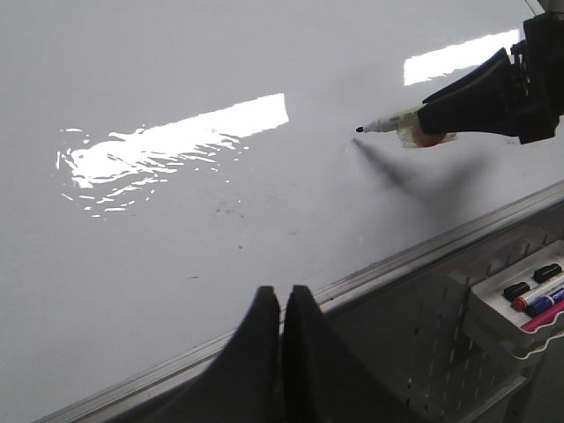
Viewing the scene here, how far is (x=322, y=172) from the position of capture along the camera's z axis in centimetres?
37.6

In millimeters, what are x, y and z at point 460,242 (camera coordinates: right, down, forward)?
(161, 44, 395)

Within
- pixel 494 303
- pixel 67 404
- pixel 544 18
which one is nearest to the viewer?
pixel 67 404

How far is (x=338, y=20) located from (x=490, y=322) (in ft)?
1.285

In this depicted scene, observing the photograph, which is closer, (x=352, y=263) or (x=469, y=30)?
(x=352, y=263)

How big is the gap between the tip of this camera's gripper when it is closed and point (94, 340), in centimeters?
20.7

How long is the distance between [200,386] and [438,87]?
0.452m

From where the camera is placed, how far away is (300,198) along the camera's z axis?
0.360 metres

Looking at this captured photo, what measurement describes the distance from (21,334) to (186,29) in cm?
26.6

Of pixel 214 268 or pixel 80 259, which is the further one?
pixel 214 268

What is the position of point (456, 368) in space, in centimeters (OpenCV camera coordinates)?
(25.0, 25.1, 62.9)

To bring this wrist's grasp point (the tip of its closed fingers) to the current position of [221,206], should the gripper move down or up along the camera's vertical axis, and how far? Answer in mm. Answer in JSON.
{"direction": "up", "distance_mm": 23}

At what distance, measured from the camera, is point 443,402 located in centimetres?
65.4

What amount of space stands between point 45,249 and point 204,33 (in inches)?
8.70

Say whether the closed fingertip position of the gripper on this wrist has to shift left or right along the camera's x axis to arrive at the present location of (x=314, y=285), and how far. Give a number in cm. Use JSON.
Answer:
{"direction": "right", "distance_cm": 2.5}

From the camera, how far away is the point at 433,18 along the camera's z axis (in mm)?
495

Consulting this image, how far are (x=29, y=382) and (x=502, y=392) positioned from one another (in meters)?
0.763

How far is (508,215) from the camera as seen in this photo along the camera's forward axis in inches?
16.89

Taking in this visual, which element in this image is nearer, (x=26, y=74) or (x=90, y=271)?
(x=90, y=271)

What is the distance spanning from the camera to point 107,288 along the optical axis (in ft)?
0.946

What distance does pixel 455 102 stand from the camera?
1.075 feet

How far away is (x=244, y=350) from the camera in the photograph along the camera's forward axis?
80 millimetres

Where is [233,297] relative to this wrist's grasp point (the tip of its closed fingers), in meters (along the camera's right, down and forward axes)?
(-0.035, 0.041, 0.197)

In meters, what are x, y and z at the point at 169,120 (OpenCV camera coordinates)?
(-0.090, -0.059, 0.346)

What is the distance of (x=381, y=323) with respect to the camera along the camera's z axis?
46.6 centimetres

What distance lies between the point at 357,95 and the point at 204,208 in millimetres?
191

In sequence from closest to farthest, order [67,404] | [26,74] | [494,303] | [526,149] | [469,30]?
[67,404] → [26,74] → [526,149] → [469,30] → [494,303]
